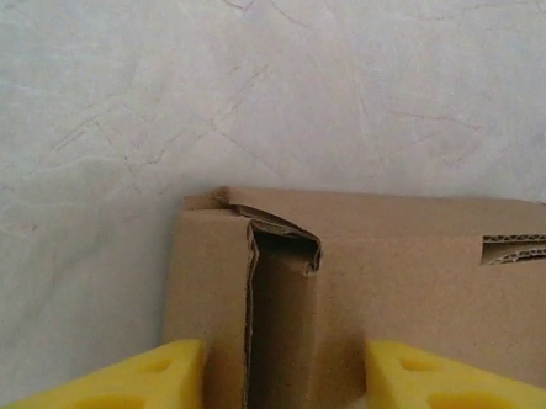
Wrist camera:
Of the point at (513, 137) and the point at (339, 277), which lies nearer to the camera?
point at (339, 277)
Of the point at (445, 325) and the point at (377, 400), which lies nearer to the camera?
point at (377, 400)
Of the point at (300, 104) and the point at (505, 144), which lies nearer to the camera?
point at (300, 104)
Along the viewing direction, how far away is the point at (265, 281), in cm?
9.4
Find the real distance, not the image one, between the point at (445, 325) and the point at (377, 400). Give it in cm.
4.3
What is the distance between the point at (300, 104) and the point at (265, 281), measured point to point, in cm?
6.5
